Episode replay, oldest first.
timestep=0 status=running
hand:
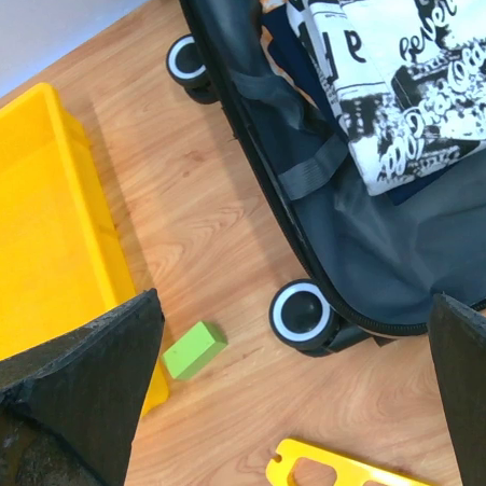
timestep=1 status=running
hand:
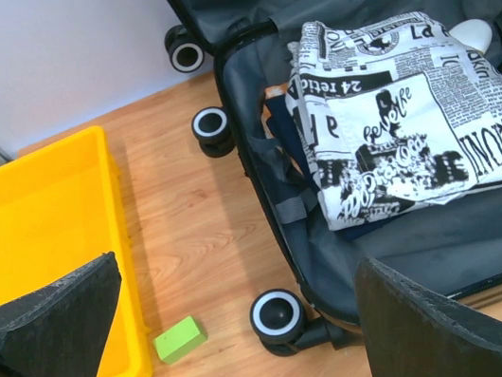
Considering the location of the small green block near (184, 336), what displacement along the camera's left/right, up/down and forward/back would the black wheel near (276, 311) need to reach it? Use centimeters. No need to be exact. 9cm to the left, 3cm down and 4cm forward
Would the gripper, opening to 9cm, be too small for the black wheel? no
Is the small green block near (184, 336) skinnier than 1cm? no
